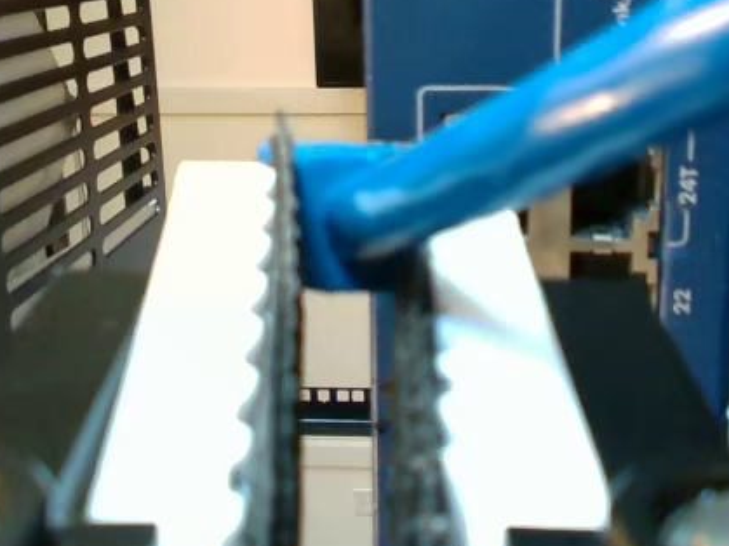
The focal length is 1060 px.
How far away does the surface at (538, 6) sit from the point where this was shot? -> Its depth is about 12 cm.
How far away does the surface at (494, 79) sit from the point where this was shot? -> Its depth is about 12 cm.
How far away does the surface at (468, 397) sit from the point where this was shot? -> Its depth is about 8 cm.
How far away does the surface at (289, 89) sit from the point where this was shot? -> Its depth is about 265 cm.
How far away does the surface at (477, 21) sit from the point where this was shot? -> Its depth is about 12 cm.
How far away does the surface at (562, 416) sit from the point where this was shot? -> Its depth is about 8 cm.
